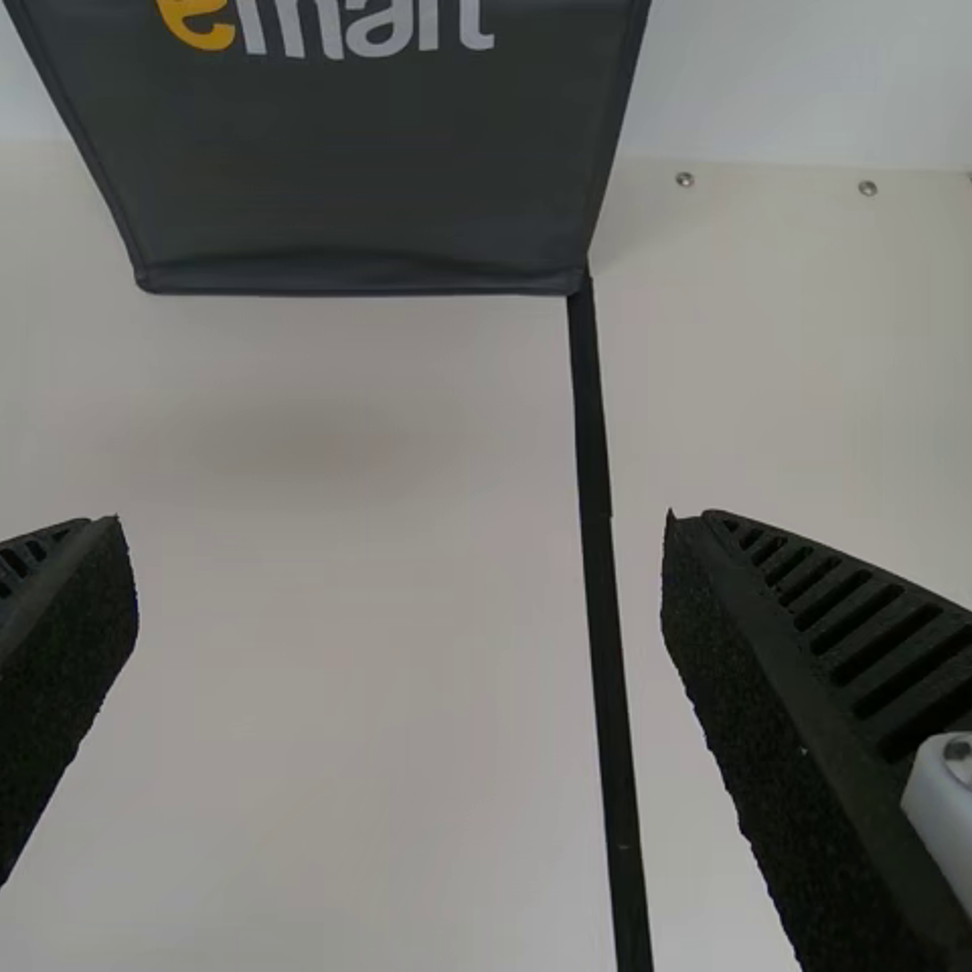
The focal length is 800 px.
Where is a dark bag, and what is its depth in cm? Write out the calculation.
Location: (363, 183)
Edge pixels: (77, 147), (616, 147)
Apparent span = 616 - 77 = 539 px
Real span ~ 29.1 cm
Depth = focal length * real span / apparent span = 800 * 29.1 / 539 = 43.2 cm
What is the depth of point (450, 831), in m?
0.395
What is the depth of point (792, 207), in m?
0.583
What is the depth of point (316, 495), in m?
0.469
